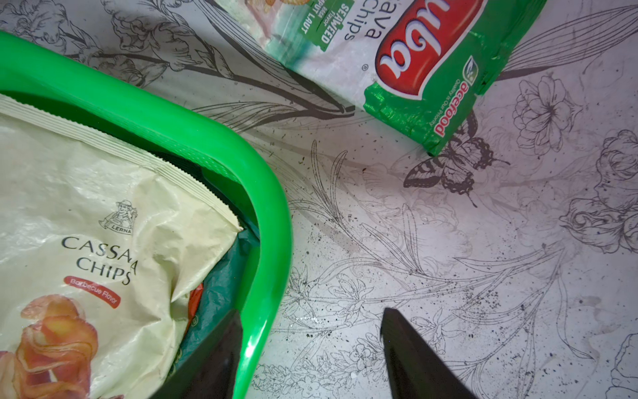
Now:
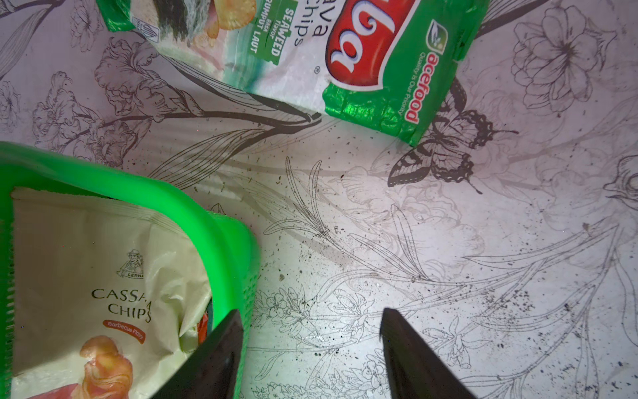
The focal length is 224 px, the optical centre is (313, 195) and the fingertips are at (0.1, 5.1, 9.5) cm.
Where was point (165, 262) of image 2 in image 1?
[164, 220]
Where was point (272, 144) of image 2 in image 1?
[301, 124]
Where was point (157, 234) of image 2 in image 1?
[160, 188]
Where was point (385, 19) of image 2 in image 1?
[434, 42]
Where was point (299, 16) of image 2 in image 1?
[353, 14]
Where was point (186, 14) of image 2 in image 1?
out of view
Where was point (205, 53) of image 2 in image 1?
[258, 16]
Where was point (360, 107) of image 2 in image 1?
[396, 111]
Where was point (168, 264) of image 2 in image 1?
[167, 222]
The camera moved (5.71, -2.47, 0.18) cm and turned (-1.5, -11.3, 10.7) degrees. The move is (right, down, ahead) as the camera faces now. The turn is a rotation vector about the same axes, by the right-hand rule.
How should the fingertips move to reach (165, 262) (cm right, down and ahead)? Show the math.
In image 1: (164, 220)
Lens distortion: small
Corrected for the turn = (164, 220) rotated by (1.5, 11.3, -10.7) degrees = (227, 233)
Disparity in x = 227 − 165 = 62 px
Pixels from centre = 227 − 313 = -86 px
Depth = (focal length × move right − pixels from centre × move ahead) ÷ disparity = (224 × 5.71 − (-86) × 0.18) ÷ 62 = (1279.04 − (-15.48)) ÷ 62 = 1294.52 ÷ 62 = 20.9 cm
Right of the camera ≈ -13.8 cm
Down from the camera ≈ 5.8 cm
From the fingertips = (right, down, depth) − fingertips = (-13.8, 5.8, 20.9) − (0.1, 5.1, 9.5) = (-13.9, 0.7, 11.4) cm
Between the fingers? no
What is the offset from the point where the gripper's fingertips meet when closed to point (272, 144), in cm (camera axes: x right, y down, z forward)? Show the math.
In image 1: (301, 124)
Lens distortion: small
Corrected for the turn = (301, 124) rotated by (1.5, 11.3, -10.7) degrees = (331, 117)
Disparity in x = 331 − 272 = 59 px
Pixels from centre = 331 − 313 = 18 px
Depth = (focal length × move right − pixels from centre × move ahead) ÷ disparity = (224 × 5.71 − 18 × 0.18) ÷ 59 = (1279.04 − 3.24) ÷ 59 = 1275.8 ÷ 59 = 21.6 cm
Right of the camera ≈ -4.0 cm
Down from the camera ≈ -4.6 cm
From the fingertips = (right, down, depth) − fingertips = (-4.0, -4.6, 21.6) − (0.1, 5.1, 9.5) = (-4.1, -9.7, 12.1) cm
Between the fingers? no
